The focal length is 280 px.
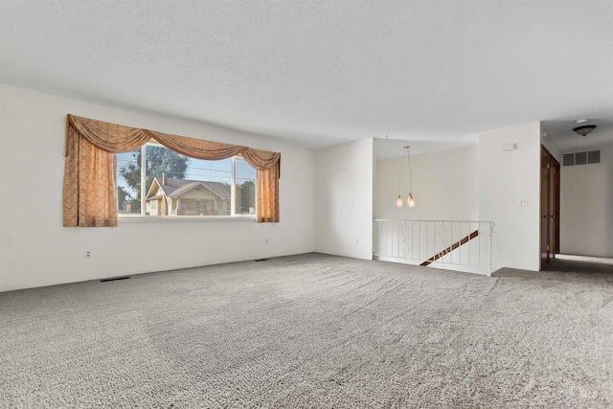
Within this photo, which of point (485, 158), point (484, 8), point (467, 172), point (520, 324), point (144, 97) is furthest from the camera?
point (467, 172)

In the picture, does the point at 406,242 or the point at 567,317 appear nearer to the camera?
the point at 567,317

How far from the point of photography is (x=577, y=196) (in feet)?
22.9

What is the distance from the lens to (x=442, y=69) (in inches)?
121

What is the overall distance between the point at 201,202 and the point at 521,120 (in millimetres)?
5777

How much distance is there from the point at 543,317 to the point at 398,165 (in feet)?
19.5

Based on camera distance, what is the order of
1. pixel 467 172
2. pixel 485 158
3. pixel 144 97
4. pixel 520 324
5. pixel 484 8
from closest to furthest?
pixel 484 8, pixel 520 324, pixel 144 97, pixel 485 158, pixel 467 172

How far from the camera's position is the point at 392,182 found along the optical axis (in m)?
8.31

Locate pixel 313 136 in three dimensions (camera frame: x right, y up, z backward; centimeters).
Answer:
(15, 143, -594)

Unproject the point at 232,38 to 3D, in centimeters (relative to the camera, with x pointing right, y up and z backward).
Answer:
(-67, 150, -255)

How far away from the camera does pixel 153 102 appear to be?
408cm

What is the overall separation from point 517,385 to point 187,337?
2.25 m

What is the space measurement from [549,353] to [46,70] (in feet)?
17.8

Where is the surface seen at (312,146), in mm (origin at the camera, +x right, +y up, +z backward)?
(150, 1409, -6820)

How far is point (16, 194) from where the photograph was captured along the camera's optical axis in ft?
11.9

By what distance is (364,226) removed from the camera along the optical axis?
6.12 metres

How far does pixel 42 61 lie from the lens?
300 centimetres

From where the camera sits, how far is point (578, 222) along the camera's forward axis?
22.8 feet

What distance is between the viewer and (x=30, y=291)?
3531mm

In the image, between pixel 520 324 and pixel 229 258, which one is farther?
pixel 229 258

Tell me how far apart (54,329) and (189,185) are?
3.14 metres

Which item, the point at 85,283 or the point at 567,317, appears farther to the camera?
the point at 85,283

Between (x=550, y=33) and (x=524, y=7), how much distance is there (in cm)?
55
